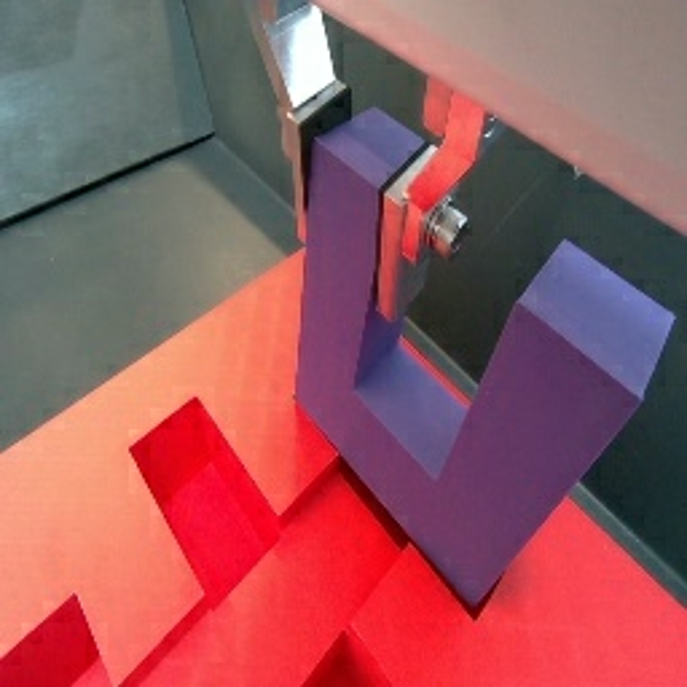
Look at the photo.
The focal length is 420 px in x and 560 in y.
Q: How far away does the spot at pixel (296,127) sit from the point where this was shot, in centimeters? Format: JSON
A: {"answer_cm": 12.5}
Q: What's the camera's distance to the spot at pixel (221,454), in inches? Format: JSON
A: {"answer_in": 8.0}
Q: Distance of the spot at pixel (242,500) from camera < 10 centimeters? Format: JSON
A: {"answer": false}
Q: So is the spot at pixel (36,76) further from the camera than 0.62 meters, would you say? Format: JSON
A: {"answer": false}
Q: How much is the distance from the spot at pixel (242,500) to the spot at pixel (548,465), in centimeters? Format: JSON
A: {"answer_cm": 14.2}
